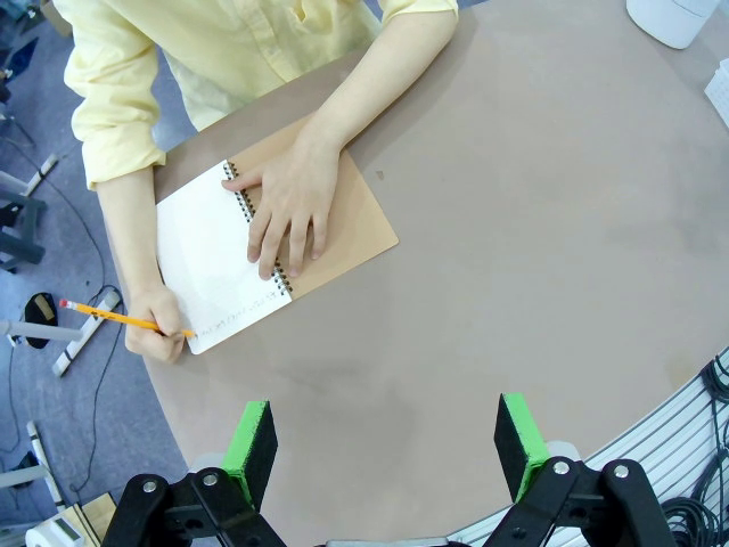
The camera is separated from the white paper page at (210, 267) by 0.485 m.
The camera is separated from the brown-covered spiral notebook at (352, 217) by 0.472 m.
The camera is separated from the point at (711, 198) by 0.414 m.
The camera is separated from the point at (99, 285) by 1.512 m.
